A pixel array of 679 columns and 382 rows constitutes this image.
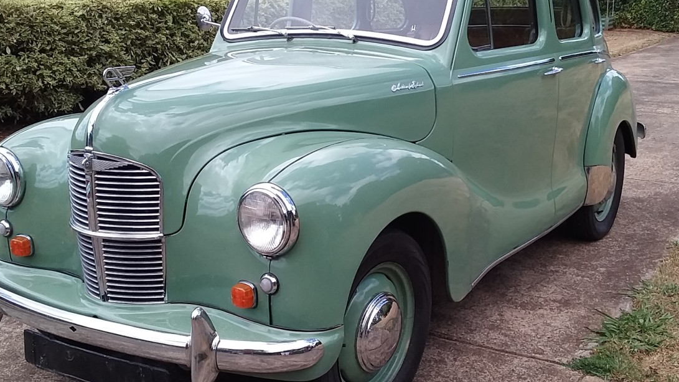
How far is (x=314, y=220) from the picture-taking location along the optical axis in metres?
2.52

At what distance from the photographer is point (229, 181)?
2644 millimetres

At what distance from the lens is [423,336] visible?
10.3 ft

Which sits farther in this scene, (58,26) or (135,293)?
(58,26)

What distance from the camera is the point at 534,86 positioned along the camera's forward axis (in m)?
4.02

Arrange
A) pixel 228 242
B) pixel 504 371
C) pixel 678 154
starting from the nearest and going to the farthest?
pixel 228 242, pixel 504 371, pixel 678 154

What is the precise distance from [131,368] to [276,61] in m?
1.44

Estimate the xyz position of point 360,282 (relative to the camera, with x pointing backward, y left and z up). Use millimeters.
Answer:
(-2778, -72, -320)

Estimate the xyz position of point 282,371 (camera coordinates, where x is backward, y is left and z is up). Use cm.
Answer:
(-248, 18, -56)

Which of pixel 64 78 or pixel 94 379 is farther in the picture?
pixel 64 78

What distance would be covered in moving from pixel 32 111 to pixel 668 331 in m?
6.68

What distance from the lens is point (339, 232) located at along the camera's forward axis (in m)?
2.57

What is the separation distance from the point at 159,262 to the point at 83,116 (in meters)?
0.71

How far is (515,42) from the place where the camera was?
396cm

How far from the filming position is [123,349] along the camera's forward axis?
102 inches

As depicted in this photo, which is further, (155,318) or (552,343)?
(552,343)

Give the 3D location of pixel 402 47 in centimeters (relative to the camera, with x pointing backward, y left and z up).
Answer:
(-353, -28, 64)

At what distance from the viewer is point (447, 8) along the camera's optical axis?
354 centimetres

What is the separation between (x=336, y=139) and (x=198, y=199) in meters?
0.57

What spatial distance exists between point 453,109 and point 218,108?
113 cm

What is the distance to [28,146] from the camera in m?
3.27

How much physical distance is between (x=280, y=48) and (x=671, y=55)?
13735 millimetres

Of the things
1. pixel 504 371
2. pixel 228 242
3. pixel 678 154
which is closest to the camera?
pixel 228 242
